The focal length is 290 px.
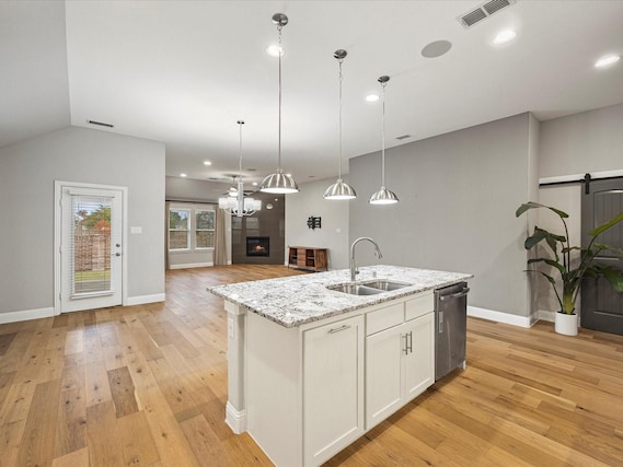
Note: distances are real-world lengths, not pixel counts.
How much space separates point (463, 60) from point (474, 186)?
2.23 meters

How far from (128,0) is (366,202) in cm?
491

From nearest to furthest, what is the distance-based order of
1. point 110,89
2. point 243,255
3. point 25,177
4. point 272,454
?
point 272,454 → point 110,89 → point 25,177 → point 243,255

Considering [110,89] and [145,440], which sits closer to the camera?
[145,440]

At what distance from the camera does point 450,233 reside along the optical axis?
477cm

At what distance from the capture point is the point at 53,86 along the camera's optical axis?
3.15 metres

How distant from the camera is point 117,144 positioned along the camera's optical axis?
16.3 ft

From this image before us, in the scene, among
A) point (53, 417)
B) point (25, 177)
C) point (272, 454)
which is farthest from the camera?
point (25, 177)

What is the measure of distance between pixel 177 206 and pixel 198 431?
915 centimetres

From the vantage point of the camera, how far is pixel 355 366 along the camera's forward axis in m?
1.82

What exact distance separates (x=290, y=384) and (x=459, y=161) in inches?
174

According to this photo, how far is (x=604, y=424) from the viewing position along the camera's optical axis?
81.5 inches

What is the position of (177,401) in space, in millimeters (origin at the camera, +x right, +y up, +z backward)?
(-1087, -1377, -2373)

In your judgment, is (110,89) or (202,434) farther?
(110,89)

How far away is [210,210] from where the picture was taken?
10626 mm

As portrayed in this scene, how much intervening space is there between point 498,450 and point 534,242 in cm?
285

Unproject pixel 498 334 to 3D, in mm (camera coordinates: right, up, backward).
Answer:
(2477, -1331, -3794)

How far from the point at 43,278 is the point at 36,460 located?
3651mm

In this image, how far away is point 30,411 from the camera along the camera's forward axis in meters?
2.23

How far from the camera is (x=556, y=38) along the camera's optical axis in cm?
243

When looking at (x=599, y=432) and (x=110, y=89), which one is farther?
(x=110, y=89)

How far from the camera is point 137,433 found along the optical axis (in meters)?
2.00

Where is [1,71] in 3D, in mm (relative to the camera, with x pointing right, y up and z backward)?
(-2656, 1390, -2511)
